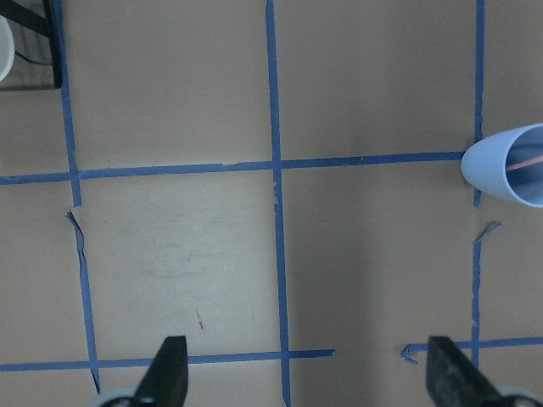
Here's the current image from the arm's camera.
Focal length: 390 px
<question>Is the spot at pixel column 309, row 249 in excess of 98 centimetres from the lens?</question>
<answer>no</answer>
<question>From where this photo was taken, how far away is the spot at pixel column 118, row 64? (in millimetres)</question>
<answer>The camera is 450 millimetres from the spot at pixel column 118, row 64.</answer>
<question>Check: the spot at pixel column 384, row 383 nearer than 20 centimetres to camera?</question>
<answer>no</answer>
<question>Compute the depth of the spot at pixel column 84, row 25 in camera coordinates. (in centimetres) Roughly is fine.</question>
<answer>Looks like 44 centimetres.</answer>
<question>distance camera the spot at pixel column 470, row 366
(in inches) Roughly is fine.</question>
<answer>Looks like 5 inches.</answer>
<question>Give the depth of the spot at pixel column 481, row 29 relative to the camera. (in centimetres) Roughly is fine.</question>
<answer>Roughly 45 centimetres.</answer>
